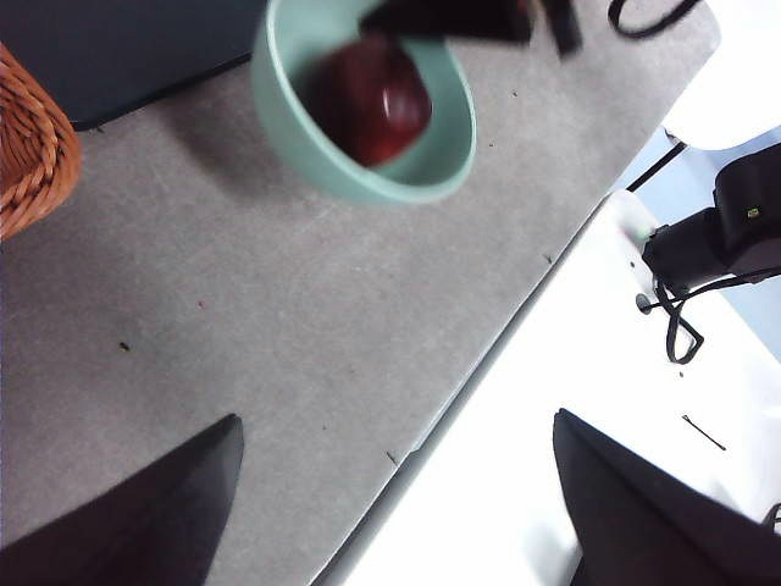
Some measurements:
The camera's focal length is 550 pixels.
With respect to the gripper tips, the lateral displacement of the bowl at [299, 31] is 0.053 m to the left.
Along the gripper's pointing direction, the bowl lies ahead of the fingertips by 0.211 m.
